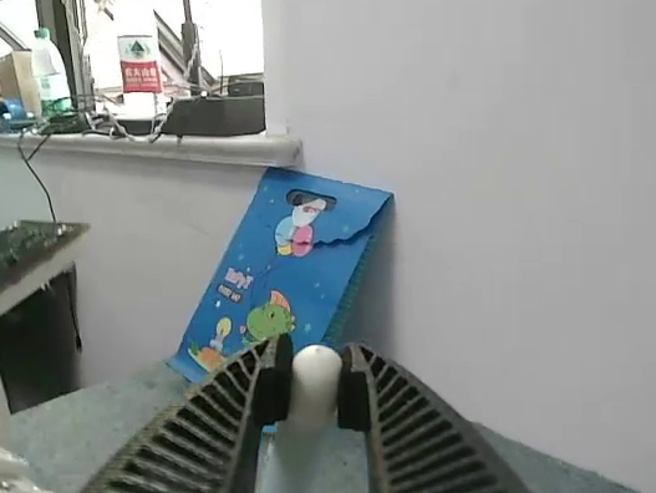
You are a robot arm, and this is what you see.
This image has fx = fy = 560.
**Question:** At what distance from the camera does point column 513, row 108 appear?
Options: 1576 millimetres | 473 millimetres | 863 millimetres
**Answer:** 473 millimetres

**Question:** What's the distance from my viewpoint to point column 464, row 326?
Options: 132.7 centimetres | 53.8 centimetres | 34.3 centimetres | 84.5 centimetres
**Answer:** 53.8 centimetres

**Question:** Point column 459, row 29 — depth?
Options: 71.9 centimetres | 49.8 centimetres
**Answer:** 49.8 centimetres

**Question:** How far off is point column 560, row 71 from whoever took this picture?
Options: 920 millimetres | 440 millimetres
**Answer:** 440 millimetres

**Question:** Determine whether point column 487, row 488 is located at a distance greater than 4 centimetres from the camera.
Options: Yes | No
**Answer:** Yes

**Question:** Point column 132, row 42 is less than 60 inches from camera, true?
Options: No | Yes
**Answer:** Yes

